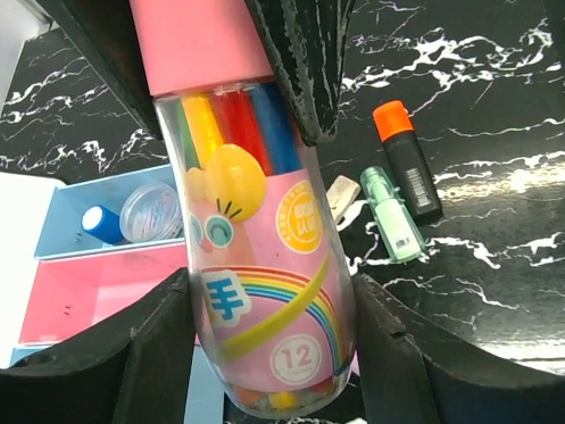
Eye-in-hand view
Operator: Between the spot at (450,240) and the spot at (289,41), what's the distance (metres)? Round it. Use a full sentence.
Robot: As the crow flies, the spot at (450,240) to the spot at (289,41) is 0.28 m.
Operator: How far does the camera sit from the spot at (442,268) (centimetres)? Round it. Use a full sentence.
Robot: The z-distance from the camera to the spot at (442,268) is 32 cm.
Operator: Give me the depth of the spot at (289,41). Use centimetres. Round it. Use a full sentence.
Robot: From the lens, the spot at (289,41) is about 9 cm away.
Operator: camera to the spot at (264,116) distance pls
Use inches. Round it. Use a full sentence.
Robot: The range from the camera to the spot at (264,116) is 4 in.
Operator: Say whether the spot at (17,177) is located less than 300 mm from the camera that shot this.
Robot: no
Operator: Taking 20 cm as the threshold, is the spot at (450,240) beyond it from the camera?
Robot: yes
